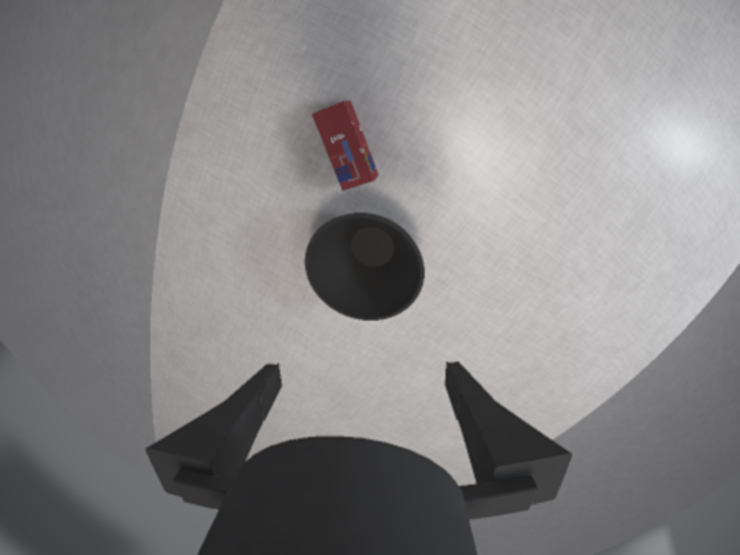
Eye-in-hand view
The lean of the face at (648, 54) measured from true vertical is 90°.
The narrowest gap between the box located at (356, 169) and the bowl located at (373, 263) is 23 millimeters.
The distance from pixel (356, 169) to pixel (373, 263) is 105 millimeters.
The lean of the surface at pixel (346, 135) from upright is 90°.
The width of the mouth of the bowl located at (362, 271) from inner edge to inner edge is 101 millimeters.
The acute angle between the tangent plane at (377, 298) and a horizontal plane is 61°.
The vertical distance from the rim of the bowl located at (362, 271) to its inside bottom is 50 millimeters.
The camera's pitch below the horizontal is 58°.
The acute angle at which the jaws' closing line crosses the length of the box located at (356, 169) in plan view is 72°.
